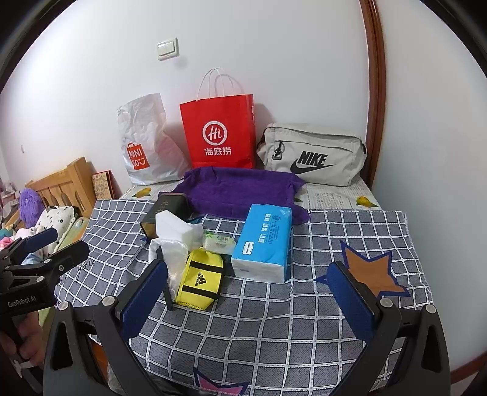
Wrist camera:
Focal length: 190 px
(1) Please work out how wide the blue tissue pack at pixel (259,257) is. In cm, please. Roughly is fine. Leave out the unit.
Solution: 9
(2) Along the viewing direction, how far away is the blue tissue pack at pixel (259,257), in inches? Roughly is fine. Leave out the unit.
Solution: 11
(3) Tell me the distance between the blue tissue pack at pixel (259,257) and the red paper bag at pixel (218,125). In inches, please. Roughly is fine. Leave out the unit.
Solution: 18
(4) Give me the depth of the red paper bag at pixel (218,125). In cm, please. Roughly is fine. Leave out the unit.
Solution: 56
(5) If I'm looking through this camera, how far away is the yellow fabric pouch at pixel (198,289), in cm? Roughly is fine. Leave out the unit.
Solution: 28
